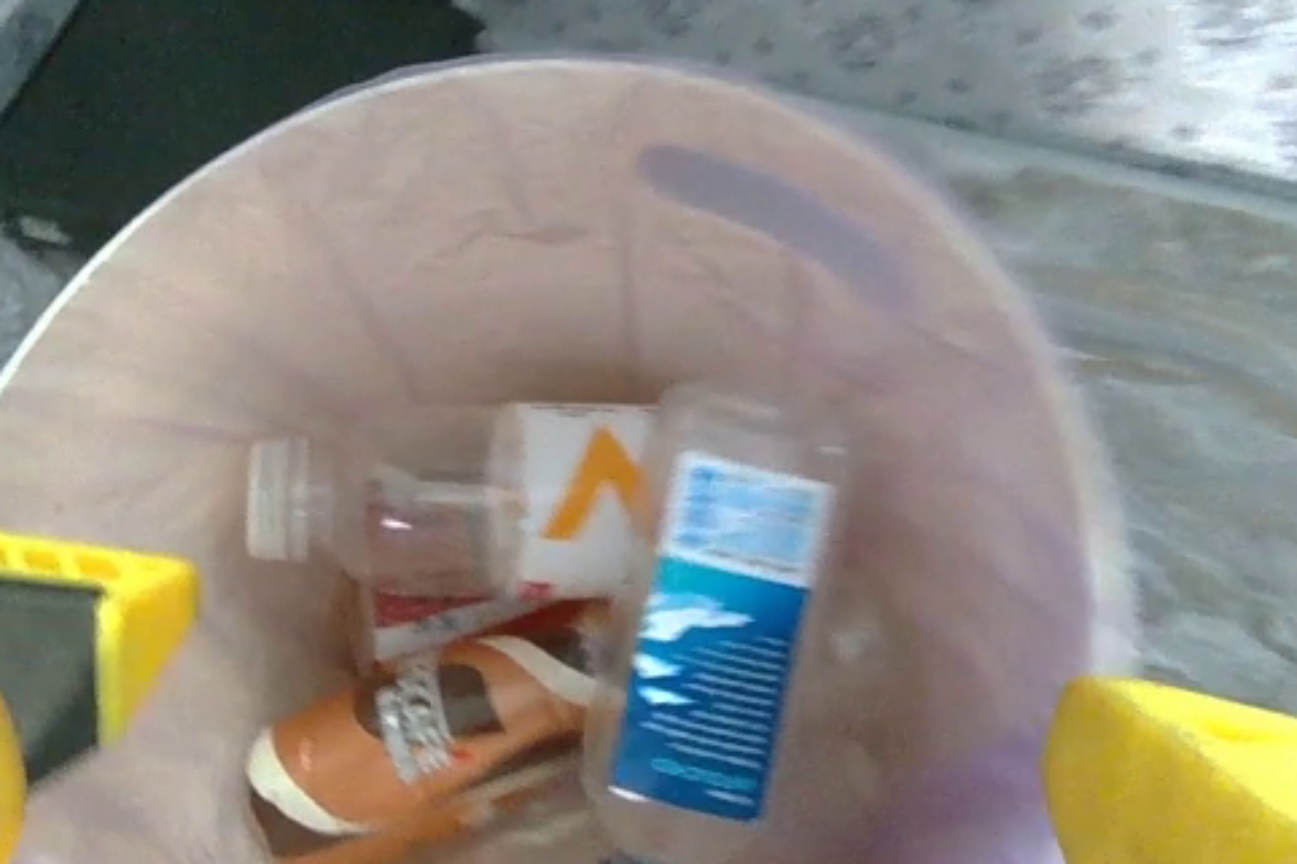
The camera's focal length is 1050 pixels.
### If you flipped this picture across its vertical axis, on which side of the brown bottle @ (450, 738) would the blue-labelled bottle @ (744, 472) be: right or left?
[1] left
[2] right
[1]

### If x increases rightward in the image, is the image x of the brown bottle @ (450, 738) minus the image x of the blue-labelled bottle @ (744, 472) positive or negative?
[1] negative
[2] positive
[1]

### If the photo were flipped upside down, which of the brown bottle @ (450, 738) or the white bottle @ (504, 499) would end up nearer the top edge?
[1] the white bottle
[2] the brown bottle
[2]

